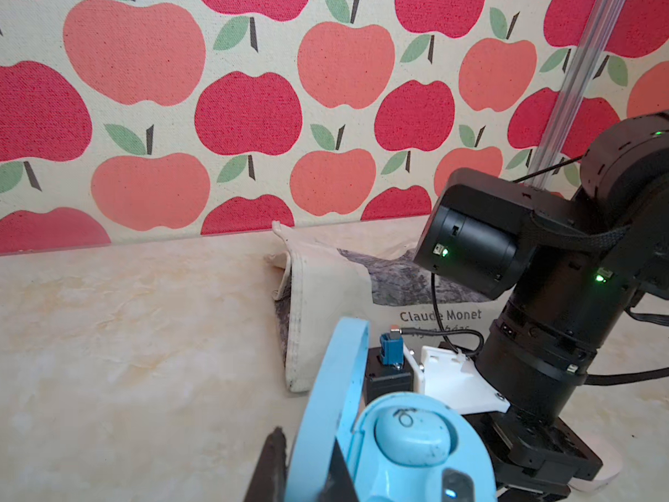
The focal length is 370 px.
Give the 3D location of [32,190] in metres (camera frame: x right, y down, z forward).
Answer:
(-0.465, -0.087, 0.527)

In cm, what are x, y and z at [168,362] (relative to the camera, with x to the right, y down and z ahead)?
(-19.2, 11.9, 41.4)

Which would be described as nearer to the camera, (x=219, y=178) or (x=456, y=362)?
(x=456, y=362)

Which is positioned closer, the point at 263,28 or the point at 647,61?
the point at 263,28

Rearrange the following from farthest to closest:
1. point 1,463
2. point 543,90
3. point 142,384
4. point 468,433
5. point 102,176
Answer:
point 543,90
point 102,176
point 142,384
point 1,463
point 468,433

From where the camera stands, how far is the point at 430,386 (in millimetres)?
244

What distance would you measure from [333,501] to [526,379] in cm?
19.5

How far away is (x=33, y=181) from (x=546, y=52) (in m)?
0.993

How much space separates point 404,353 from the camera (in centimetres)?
26.0

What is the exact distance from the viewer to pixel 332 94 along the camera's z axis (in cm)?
66.5

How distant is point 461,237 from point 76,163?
58.4 centimetres

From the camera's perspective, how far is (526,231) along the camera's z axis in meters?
0.212

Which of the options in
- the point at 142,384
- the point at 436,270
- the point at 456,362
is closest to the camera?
the point at 436,270

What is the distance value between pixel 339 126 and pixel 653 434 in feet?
1.935

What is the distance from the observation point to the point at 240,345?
45.2cm

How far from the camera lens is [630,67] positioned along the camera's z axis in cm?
77.9

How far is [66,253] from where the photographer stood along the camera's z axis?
0.540 meters

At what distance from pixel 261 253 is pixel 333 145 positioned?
0.813 ft

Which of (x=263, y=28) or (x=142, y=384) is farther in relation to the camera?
(x=263, y=28)

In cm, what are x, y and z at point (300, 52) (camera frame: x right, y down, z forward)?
(-5.9, -31.2, 60.8)

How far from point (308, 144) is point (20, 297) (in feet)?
1.633

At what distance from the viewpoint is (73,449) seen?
32.2cm

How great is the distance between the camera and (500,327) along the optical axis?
0.248m
